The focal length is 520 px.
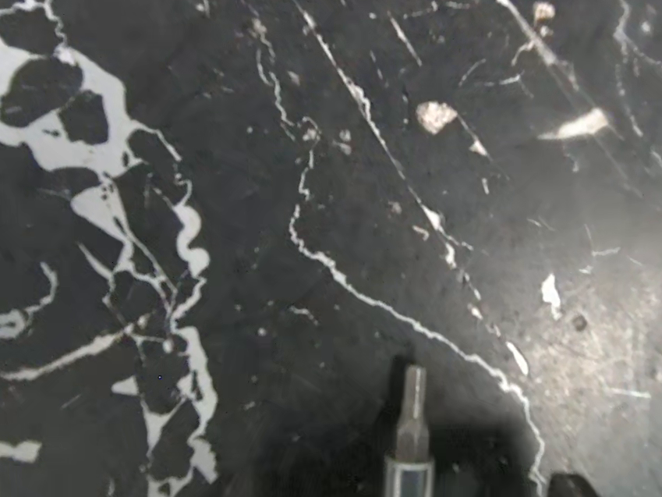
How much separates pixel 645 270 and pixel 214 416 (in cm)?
9.2

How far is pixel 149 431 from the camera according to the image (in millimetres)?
111

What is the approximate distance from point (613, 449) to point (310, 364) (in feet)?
0.211

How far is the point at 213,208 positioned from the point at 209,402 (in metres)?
0.036

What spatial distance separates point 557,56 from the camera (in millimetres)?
102

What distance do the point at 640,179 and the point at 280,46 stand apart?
7.9 centimetres

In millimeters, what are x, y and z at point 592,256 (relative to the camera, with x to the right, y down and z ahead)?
(55, 1, 103)

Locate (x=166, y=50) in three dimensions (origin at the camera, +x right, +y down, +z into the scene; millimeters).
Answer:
(-32, -38, 109)

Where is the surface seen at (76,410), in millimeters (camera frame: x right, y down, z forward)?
(-48, 29, 112)

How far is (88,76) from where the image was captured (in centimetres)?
11.0

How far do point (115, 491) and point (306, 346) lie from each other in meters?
0.045

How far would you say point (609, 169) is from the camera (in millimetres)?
102

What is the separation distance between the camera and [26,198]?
11.2 centimetres

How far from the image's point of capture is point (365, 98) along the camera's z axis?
0.346 feet

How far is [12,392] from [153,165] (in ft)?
0.160

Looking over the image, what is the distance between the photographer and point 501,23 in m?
0.103

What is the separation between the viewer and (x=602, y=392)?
104mm

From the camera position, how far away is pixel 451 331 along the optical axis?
0.106 metres
